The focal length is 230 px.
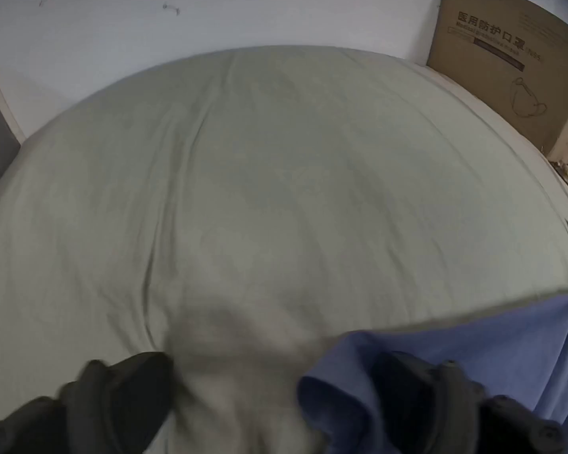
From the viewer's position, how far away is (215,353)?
0.085 m

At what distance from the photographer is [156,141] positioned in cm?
21.1

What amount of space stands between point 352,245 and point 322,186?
0.160 ft

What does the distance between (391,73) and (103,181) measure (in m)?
0.559

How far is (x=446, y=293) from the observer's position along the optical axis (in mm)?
99

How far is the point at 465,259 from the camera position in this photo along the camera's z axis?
0.111 m

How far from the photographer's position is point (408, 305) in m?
0.096

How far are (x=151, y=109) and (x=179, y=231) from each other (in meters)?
0.292

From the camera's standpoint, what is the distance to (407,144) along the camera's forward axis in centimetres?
18.8

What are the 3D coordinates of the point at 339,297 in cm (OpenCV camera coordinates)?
(2.6, 3.3, 10.1)

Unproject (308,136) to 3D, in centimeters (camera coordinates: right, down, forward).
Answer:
(2.2, -8.1, 19.2)

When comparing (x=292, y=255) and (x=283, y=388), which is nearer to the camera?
(x=283, y=388)

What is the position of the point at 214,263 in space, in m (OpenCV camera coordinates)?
(-0.036, 0.019, 0.114)

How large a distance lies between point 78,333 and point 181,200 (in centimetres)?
11.2

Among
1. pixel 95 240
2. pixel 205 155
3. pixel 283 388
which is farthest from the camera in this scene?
pixel 205 155

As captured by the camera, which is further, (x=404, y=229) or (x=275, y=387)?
(x=404, y=229)

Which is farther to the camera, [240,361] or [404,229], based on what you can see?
[404,229]

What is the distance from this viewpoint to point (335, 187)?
148 millimetres

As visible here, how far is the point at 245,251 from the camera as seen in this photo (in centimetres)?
11.9

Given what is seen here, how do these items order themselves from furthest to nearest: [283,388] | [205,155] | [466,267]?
1. [205,155]
2. [466,267]
3. [283,388]

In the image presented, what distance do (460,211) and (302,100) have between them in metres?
0.211

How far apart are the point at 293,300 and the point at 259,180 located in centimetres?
8.8

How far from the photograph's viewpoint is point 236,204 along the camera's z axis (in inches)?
5.54
